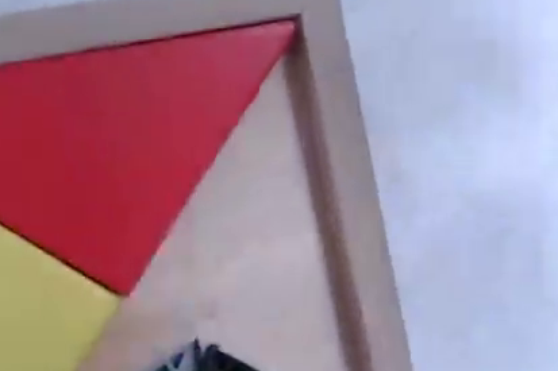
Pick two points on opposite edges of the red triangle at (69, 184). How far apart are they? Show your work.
Actual size: about 4.2 cm
Edges: (49, 57), (84, 274)
Apparent size = sqrt((84 - 49)^2 + (274 - 57)^2) = 220 px
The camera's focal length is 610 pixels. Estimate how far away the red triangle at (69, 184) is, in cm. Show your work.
Distance from the camera = focal length * actual size / apparent size = 610 * 4.2 / 220 = 11.6 cm
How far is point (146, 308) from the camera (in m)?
0.128
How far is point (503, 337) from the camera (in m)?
0.151
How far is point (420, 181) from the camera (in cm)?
14.6
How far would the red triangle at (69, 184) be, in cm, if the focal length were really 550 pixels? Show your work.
Distance from the camera = focal length * actual size / apparent size = 550 * 4.2 / 220 = 10.5 cm
